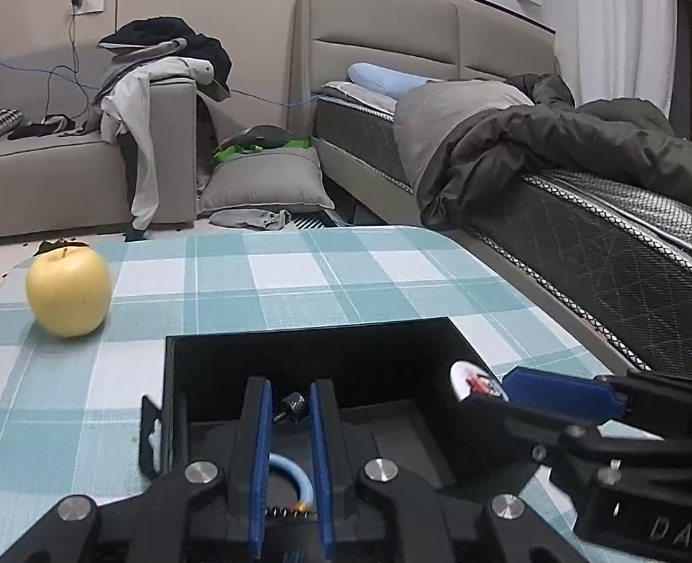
### What is the depth value of pixel column 354, row 391?
A. 14.3 cm
B. 26.4 cm
B

### From the camera, how far is pixel column 360, row 157?
A. 40.3 cm
B. 142.0 cm
C. 266.6 cm
D. 75.6 cm
B

### How far away from the viewer does pixel column 111, row 340 sit?
A. 29.3 cm
B. 49.7 cm
A

### Can you estimate how far pixel column 360, row 157 is from pixel column 246, row 543?
A. 144.7 cm
B. 49.6 cm
C. 70.8 cm
D. 101.2 cm
A

### I need the actual distance from pixel column 233, row 320 to pixel column 537, row 422, not the on-screen one.
A. 49.5 cm
B. 27.7 cm
C. 15.5 cm
B

### Is pixel column 537, row 422 in excess of 7 cm from the lens?
A. No
B. Yes
B

### Compared with pixel column 246, row 543, is pixel column 581, row 503 farther from the camera?
A. No
B. Yes
B

### How far away from the viewer does pixel column 233, row 320 sit?
A. 16.9 cm
B. 34.5 cm
C. 8.3 cm
D. 70.4 cm
B

